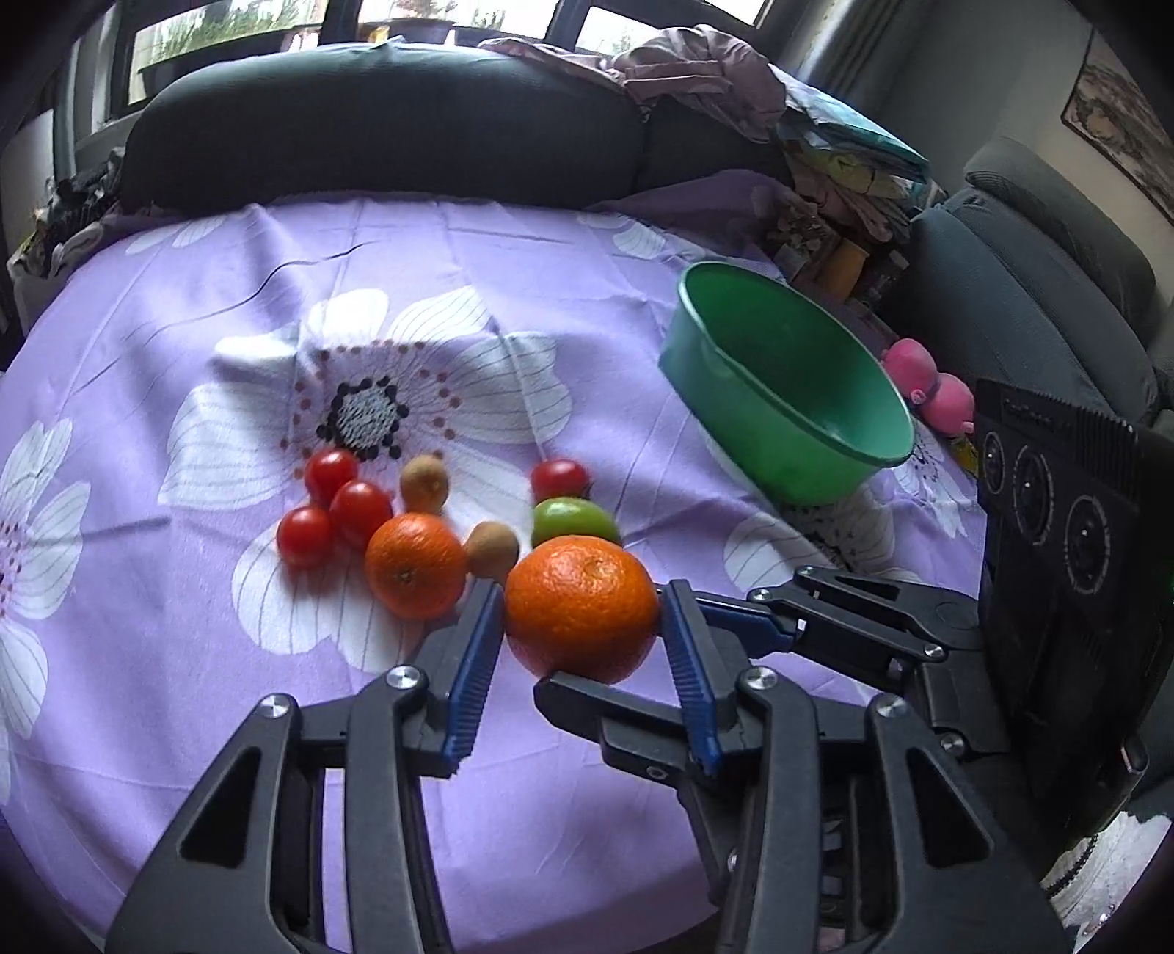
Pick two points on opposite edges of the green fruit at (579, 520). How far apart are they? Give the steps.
Real size ≈ 3.6 cm
Opposite edges: (534, 522), (613, 520)
Apparent size = sqrt((613 - 534)^2 + (522 - 520)^2) = 79 px
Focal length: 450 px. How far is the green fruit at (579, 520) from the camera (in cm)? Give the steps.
Distance = focal length * real size / apparent size = 450 * 3.6 / 79 = 20.5 cm
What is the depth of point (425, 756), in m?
0.063
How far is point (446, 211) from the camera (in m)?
0.406
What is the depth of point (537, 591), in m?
0.111
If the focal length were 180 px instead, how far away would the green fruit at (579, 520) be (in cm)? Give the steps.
Distance = focal length * real size / apparent size = 180 * 3.6 / 79 = 8.2 cm
